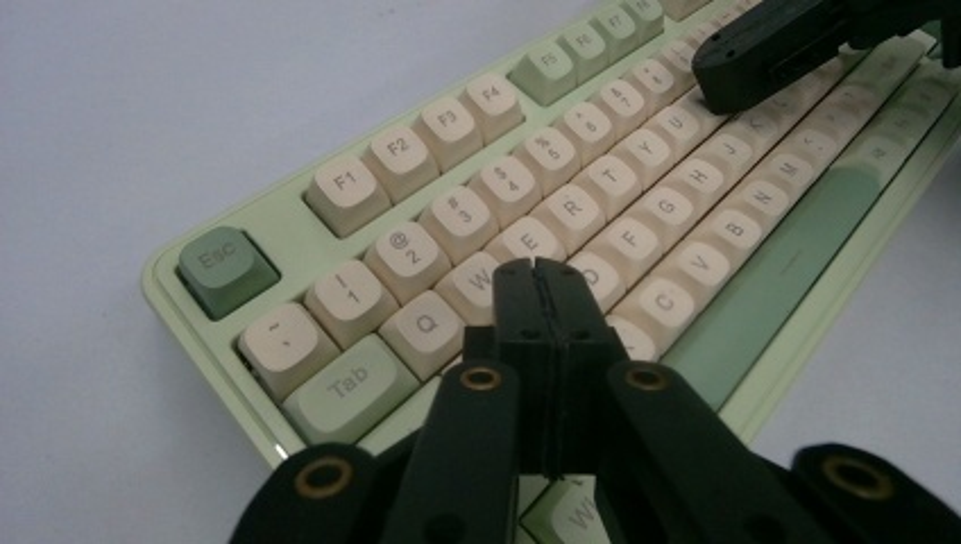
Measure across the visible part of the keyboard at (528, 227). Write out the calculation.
Actual size: about 23.7 cm
Opposite edges: (166, 245), (907, 210)
Apparent size = sqrt((907 - 166)^2 + (245 - 210)^2) = 742 px
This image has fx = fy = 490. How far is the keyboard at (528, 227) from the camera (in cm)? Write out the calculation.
Depth = focal length * actual size / apparent size = 490 * 23.7 / 742 = 15.7 cm
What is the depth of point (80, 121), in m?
0.191
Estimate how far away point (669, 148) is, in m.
0.164
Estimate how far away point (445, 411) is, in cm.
6.5
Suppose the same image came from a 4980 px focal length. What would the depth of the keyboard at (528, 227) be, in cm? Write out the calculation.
Depth = focal length * actual size / apparent size = 4980 * 23.7 / 742 = 159.1 cm
